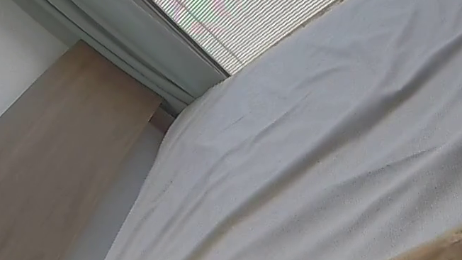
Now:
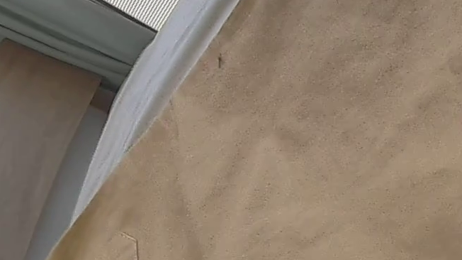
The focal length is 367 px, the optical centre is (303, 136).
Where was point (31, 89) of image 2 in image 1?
[97, 98]
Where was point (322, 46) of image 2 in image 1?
out of view
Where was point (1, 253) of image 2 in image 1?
[45, 249]
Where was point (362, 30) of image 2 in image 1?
out of view
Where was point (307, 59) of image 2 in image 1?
out of view
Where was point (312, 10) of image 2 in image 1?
out of view
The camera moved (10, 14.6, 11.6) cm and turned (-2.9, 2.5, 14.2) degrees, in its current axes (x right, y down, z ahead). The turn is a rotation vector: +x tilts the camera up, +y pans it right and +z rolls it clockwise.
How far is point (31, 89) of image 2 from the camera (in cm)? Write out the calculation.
In image 1: (97, 98)
Lens distortion: too large to triangulate
Estimated depth ≈ 102.9 cm
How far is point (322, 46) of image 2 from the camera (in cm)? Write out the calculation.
In image 1: out of view, so can't triangulate
Estimated depth ≈ 15.9 cm
